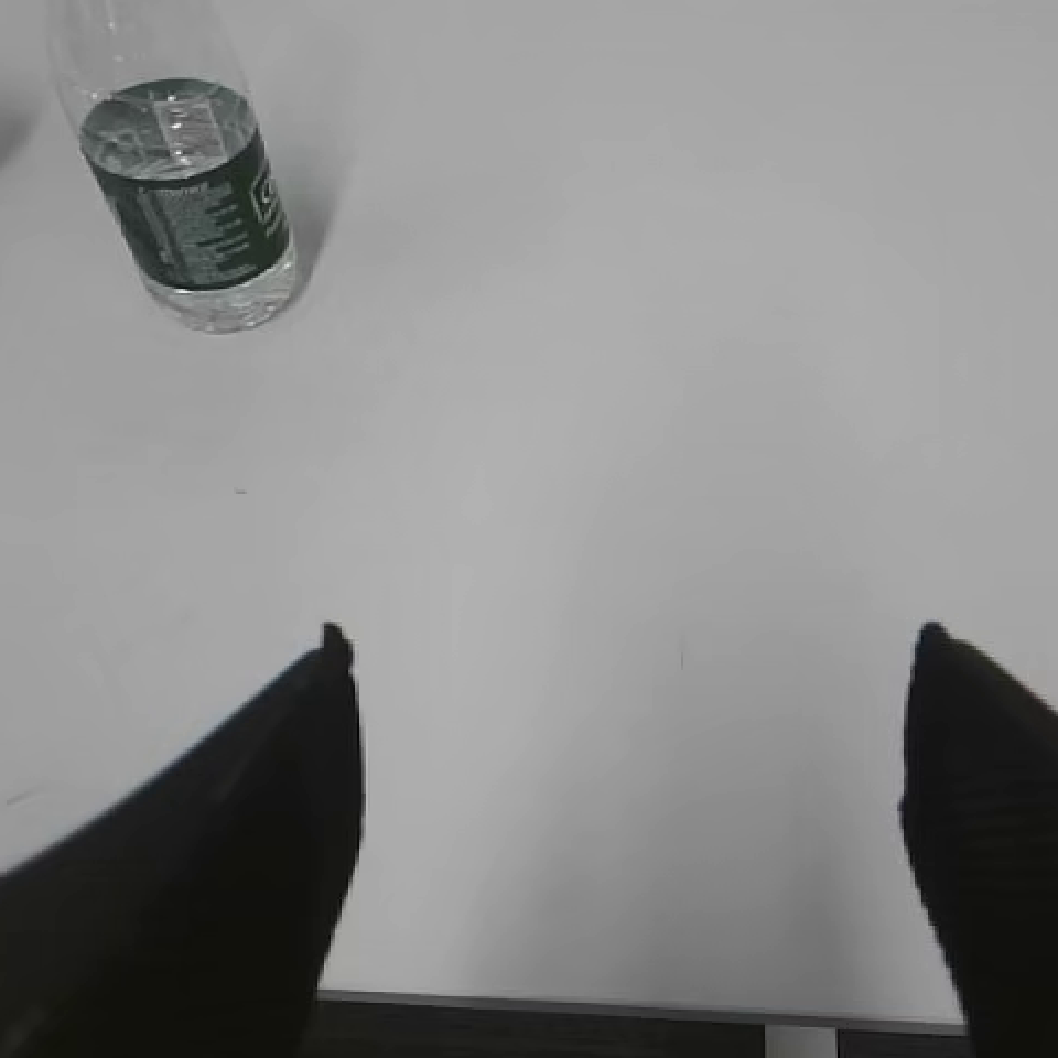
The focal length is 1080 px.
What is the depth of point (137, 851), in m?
0.08
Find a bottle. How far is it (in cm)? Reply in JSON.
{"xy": [181, 173], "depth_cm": 39.0}
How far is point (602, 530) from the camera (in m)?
0.40
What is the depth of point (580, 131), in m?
0.53
